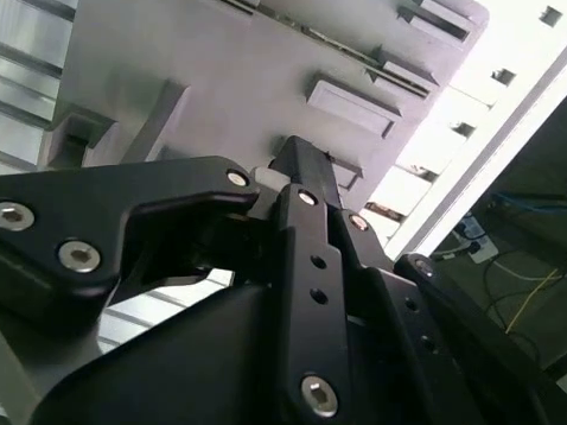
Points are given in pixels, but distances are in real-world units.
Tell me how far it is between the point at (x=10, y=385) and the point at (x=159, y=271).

~4.4 centimetres

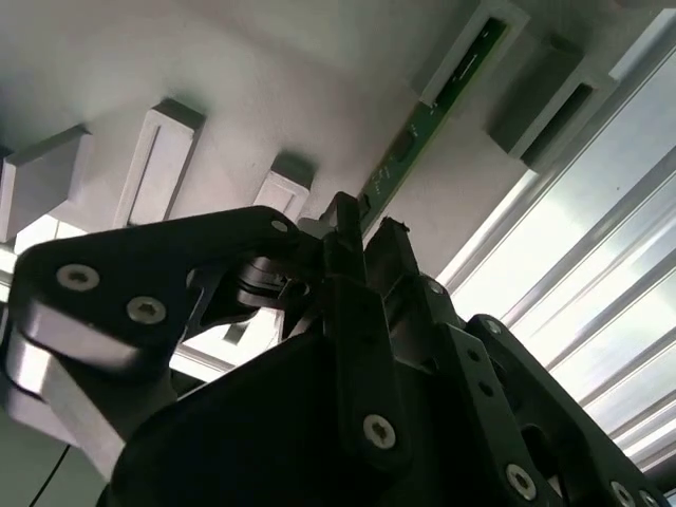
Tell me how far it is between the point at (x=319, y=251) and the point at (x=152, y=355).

~6.1 centimetres

